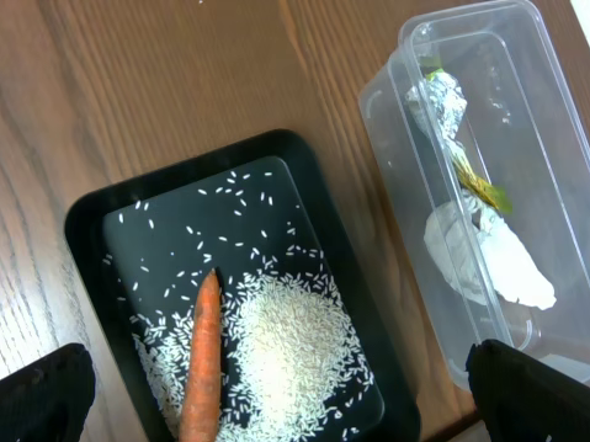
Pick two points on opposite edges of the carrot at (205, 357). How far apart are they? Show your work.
True size ≈ 2.2 cm
Endpoints: (190, 355), (219, 359)
Size in the image = √((219 - 190)² + (359 - 355)²) = 29 px
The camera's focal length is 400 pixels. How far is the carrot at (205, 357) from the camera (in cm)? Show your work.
Distance from the camera = focal length × true size / size in the image = 400 × 2.2 / 29 = 30.3 cm
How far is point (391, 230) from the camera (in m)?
0.36
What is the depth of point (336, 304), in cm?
33.8
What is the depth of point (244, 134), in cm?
33.6
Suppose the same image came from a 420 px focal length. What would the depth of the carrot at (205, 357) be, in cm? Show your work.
Distance from the camera = focal length × true size / size in the image = 420 × 2.2 / 29 = 31.9 cm
